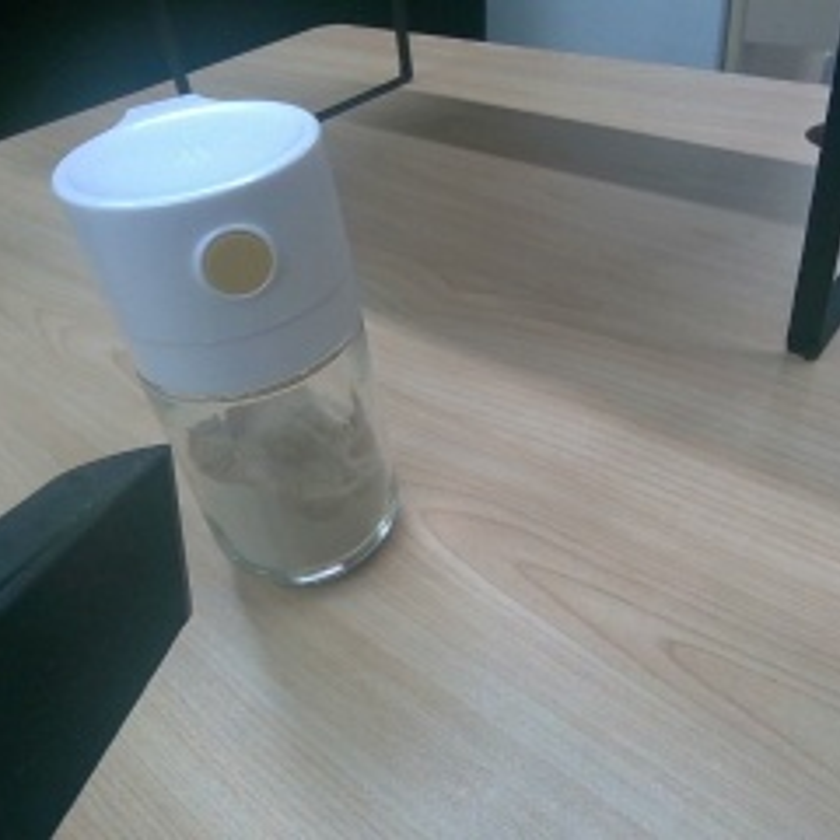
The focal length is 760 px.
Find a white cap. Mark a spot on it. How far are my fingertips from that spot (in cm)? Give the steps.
Where the fingertips would meet: at (542, 464), depth ~ 11.2 cm
White cap: at (246, 344), depth ~ 20.1 cm
Ahead = object depth - fingertip depth = 20.1 - 11.2 = 8.9 cm
Right of the fingertips ~ -7.1 cm
Down from the fingertips ~ -2.6 cm
Straight-line distance = sqrt(ahead**2 + right**2 + down**2) = sqrt(8.9**2 + (-7.1)**2 + (-2.6)**2) = 11.7 cm
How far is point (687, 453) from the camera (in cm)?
31.2
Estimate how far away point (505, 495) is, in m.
0.303
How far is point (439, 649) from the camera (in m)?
0.252
